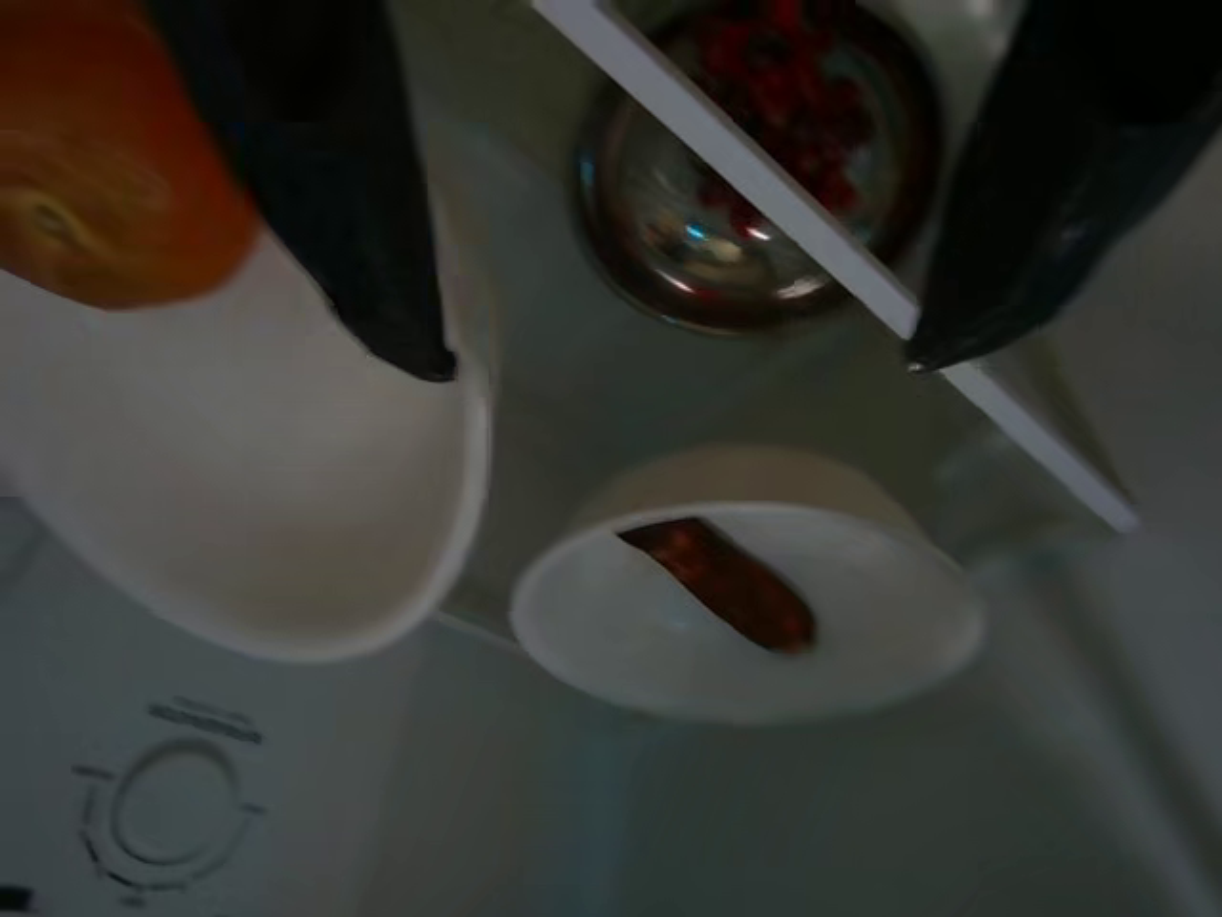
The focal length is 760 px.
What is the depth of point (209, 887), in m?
0.290
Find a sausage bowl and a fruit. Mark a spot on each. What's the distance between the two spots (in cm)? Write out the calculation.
Sausage bowl: pixel (745, 608), depth ≈ 28.5 cm
Fruit: pixel (105, 161), depth ≈ 13.6 cm
Difference in the image plane ≈ 17.8 cm
Depth difference = 28.5 - 13.6 = 14.9 cm
Distance = √(difference in the image plane² + depth difference²) = √(17.8² + 14.9²) = 23.2 cm
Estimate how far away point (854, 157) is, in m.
0.370
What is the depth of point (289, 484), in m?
0.210
